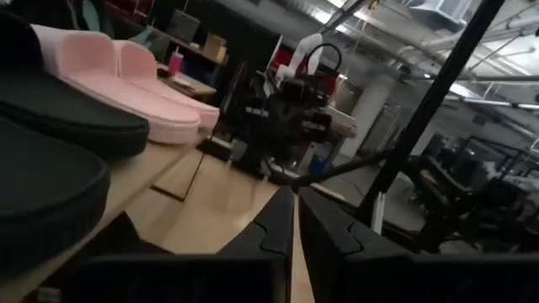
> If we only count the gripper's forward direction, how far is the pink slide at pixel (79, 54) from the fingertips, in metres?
Approx. 0.192 metres.
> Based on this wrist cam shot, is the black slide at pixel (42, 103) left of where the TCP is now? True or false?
True.
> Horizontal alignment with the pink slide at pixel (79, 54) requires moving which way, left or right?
Left.
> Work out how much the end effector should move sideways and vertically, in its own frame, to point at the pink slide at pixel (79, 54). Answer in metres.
0.204 metres to the left, 0.057 metres up.
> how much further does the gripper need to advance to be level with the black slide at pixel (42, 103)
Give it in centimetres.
Approx. 7.0 centimetres.
